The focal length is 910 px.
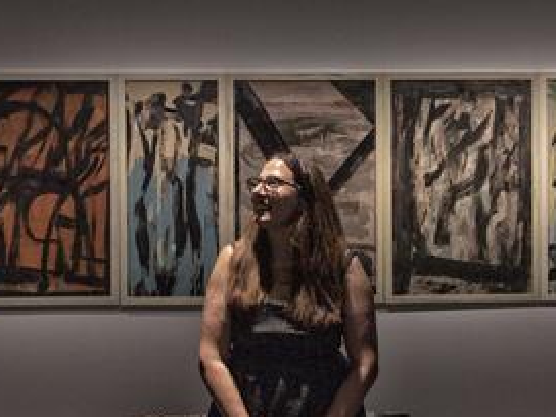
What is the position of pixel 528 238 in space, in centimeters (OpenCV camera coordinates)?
(147, 17, 535)

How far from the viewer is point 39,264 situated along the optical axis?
5.29 metres

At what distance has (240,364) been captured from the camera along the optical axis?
9.83ft

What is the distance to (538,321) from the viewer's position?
542 cm

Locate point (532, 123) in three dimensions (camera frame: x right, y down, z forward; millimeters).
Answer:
(1489, -496, 5338)

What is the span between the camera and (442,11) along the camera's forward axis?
539 cm

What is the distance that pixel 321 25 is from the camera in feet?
17.6

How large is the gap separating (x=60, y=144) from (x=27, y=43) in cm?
63

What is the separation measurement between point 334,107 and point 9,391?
2538 mm

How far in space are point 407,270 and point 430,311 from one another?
0.29 m

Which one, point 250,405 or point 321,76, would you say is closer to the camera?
point 250,405

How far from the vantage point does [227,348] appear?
304 cm

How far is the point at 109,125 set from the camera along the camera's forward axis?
208 inches

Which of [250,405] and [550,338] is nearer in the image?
[250,405]

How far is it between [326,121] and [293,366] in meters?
2.58

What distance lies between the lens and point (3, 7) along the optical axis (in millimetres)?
5326

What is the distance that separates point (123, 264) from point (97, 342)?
500 millimetres

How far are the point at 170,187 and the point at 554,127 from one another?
2.27m

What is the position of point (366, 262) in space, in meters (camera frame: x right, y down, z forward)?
(0.52, 0.32, 5.32)

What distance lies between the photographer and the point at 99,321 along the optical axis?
5.37 m

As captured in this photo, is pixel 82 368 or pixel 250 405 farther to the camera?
pixel 82 368
